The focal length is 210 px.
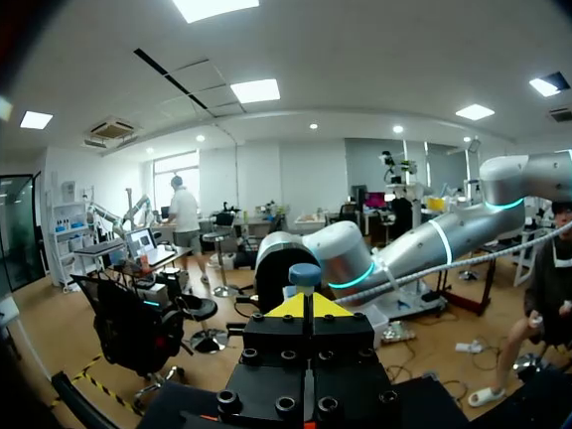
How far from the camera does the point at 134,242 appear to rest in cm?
152.9

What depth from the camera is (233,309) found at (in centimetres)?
217.8

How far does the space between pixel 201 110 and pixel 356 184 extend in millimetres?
3805

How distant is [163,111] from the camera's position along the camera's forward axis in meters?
2.544

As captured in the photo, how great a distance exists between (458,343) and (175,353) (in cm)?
198.8

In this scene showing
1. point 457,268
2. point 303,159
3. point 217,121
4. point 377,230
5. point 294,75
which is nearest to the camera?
point 294,75

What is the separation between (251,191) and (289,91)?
104.95 inches

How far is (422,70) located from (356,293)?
2.647 m

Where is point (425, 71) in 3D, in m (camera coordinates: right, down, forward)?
(1.574, -1.712, 1.630)

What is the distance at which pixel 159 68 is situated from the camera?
1.476 meters

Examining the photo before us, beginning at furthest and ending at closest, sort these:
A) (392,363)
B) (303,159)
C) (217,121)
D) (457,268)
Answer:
1. (303,159)
2. (217,121)
3. (457,268)
4. (392,363)

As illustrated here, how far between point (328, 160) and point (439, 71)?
3.412m

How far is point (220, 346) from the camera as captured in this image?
149.2 cm

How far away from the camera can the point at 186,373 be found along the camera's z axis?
3.535 ft

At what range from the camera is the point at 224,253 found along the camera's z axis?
3573mm

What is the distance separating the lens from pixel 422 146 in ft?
15.564

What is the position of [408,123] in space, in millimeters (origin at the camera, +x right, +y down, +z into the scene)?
(2353, -1808, 3344)

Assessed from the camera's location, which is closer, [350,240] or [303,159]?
[350,240]

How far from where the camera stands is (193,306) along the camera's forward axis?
129.0cm

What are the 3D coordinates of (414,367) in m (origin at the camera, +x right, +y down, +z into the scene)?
(0.857, 1.076, 0.965)

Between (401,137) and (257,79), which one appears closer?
(257,79)

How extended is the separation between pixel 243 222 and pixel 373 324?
9.205ft

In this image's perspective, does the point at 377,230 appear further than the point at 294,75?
Yes
